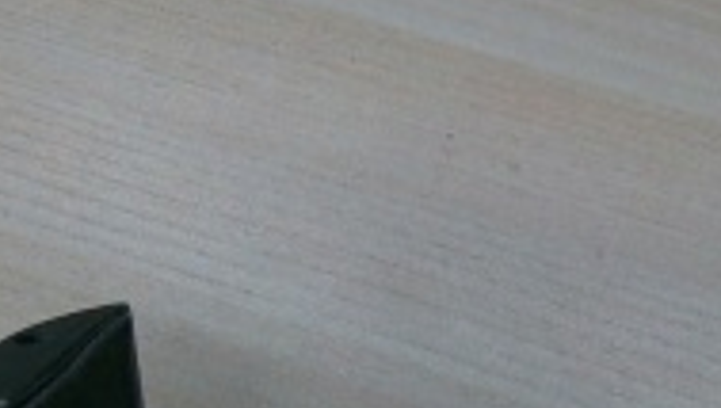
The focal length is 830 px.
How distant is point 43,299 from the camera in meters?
0.115

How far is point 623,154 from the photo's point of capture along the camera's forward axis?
0.117m

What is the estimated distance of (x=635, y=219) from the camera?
11.1 centimetres

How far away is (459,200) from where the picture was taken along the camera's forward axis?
0.116 m

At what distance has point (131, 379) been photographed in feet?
0.275

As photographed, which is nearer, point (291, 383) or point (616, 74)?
point (291, 383)

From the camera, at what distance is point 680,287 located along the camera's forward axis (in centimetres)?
10.5

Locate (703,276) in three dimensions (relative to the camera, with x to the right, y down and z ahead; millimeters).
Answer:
(46, 10, 106)

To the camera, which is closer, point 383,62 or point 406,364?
point 406,364

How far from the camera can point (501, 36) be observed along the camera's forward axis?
0.430ft

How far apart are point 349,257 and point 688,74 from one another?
0.059m

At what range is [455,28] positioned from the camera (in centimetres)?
13.3

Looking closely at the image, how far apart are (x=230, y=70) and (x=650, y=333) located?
0.074 metres

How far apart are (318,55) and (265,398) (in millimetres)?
56

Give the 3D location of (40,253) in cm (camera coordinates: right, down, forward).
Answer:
(-4.3, 0.7, 11.9)

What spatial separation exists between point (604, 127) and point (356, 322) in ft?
0.153

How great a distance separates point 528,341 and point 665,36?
57 millimetres

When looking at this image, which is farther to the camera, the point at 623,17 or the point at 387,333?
the point at 623,17

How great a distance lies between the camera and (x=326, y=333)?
0.107 m

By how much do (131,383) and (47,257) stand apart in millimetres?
41

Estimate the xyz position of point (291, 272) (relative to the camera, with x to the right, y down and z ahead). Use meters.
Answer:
(-0.009, 0.009, 0.113)
